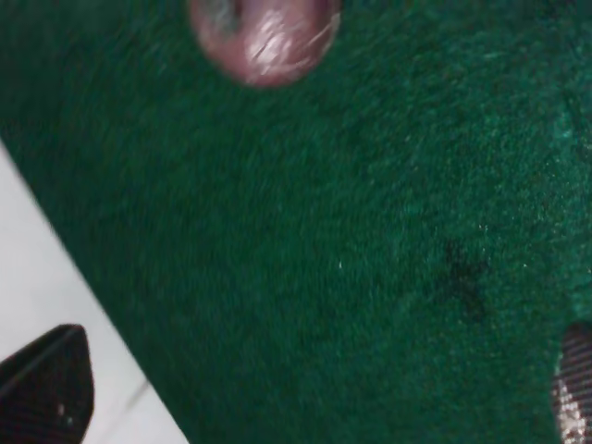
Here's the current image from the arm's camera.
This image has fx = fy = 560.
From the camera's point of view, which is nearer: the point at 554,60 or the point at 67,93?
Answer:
I'd say the point at 554,60.
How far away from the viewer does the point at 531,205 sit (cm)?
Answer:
The camera is 25.9 centimeters from the point at 531,205.
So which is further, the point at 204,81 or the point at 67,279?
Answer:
It would be the point at 67,279.
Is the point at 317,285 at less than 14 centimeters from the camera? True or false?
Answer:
false
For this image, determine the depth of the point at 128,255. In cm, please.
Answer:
The point at 128,255 sits about 34.8 centimeters away.
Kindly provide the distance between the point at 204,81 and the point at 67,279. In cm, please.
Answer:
Around 17.2 centimeters, point to point.
